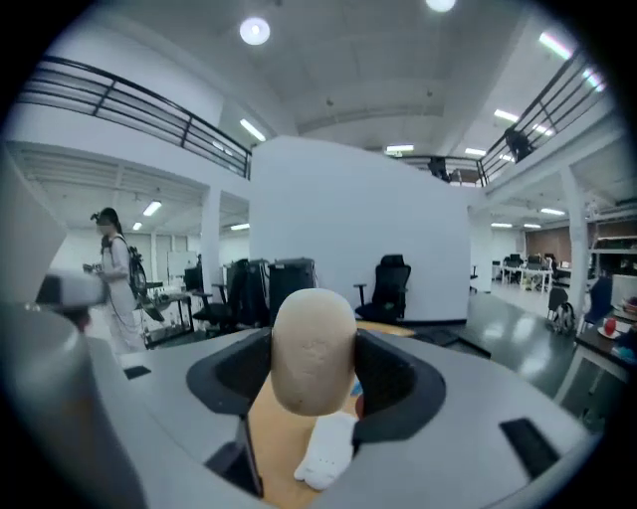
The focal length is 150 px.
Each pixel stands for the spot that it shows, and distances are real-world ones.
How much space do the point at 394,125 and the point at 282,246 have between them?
598.7 cm

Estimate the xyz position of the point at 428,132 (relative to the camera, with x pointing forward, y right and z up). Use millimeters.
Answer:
(4104, 4298, 4789)

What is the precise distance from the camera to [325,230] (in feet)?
7.556

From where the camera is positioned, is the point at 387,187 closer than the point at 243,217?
Yes

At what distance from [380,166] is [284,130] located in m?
3.675

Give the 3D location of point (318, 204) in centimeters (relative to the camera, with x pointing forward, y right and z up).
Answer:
(232.5, 1.2, 81.2)

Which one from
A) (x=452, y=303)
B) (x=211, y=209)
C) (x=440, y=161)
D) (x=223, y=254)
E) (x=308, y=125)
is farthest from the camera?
(x=223, y=254)

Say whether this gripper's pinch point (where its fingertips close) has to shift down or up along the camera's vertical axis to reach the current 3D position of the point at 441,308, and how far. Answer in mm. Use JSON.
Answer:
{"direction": "down", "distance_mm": 740}

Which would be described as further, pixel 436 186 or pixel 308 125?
pixel 308 125

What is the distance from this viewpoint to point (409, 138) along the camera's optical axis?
15.333 feet

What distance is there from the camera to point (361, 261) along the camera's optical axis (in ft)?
7.068

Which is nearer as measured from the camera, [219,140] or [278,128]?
[219,140]

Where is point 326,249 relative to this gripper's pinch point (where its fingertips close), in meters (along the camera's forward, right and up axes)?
(2.200, 0.141, 0.147)

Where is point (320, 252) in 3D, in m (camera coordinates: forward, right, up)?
(2.335, 0.042, 0.049)

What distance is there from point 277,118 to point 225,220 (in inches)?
141.98

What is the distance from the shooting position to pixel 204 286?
81.21 inches

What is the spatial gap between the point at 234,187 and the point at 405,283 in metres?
3.161

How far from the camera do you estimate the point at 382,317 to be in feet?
4.932

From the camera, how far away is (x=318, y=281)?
2.353m

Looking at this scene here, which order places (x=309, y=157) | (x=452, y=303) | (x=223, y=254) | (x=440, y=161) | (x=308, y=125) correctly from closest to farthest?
(x=452, y=303) → (x=309, y=157) → (x=440, y=161) → (x=308, y=125) → (x=223, y=254)

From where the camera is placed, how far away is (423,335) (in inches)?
18.05

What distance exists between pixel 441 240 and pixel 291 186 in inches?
99.60

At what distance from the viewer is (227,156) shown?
2460 mm

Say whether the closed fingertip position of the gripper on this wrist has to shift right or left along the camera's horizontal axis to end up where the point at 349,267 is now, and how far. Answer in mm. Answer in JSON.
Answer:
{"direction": "right", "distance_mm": 477}

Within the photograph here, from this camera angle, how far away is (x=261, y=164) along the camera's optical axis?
8.723ft

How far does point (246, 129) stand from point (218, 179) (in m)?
3.333

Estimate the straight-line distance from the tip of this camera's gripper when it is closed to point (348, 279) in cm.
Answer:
218.1
